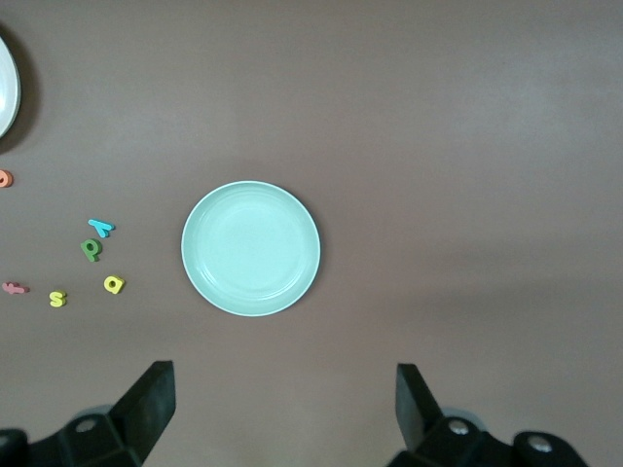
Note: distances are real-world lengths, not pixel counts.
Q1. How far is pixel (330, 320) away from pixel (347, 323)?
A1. 1.0 inches

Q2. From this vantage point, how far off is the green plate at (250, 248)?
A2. 22.1 inches

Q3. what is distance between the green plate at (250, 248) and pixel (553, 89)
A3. 19.1 inches

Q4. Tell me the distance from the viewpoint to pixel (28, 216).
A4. 22.1 inches

